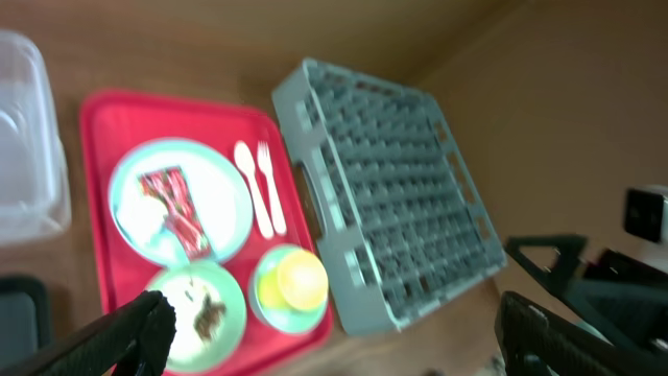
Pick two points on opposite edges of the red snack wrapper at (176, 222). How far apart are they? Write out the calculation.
Physical size: about 12.7 cm
Edges: (157, 170), (191, 259)
Apparent size = sqrt((191 - 157)^2 + (259 - 170)^2) = 95 px
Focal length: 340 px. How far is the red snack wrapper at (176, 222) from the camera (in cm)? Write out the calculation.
Distance = focal length * physical size / apparent size = 340 * 12.7 / 95 = 45.5 cm
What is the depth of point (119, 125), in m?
0.454
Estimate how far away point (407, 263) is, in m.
0.637
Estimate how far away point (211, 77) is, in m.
0.594
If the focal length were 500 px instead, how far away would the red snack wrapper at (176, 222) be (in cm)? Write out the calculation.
Distance = focal length * physical size / apparent size = 500 * 12.7 / 95 = 66.8 cm
